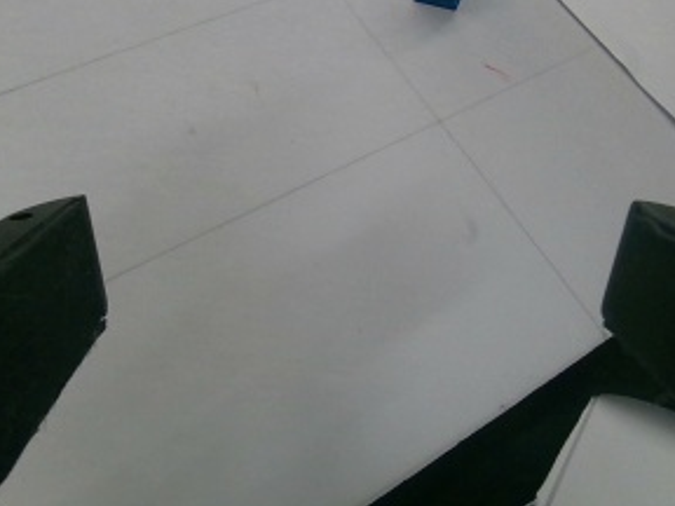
Q1. Need depth of the surface at (359, 282) from the camera. (in inches) Reply in plain English.
A1. 7.2 inches, roughly.

Q2. From this vantage point, how far off is the surface at (605, 162), in inches? Reply in plain English.
A2. The surface at (605, 162) sits about 8.6 inches away.

Q3. Looking at this photo, what's the depth of the surface at (380, 83), in inches? Reply in plain English.
A3. Somewhere near 8.7 inches.

Q4. Tell me: the surface at (55, 76) or the surface at (460, 457), which is nearer the camera? Reply in plain English.
A4. Closer: the surface at (460, 457)

Q5. What's the depth to the surface at (127, 59), in inches? Reply in plain English.
A5. I'd say 8.2 inches.

Q6. Report the depth value at the surface at (106, 472). (in inches) Reply in plain English.
A6. Around 5.8 inches.

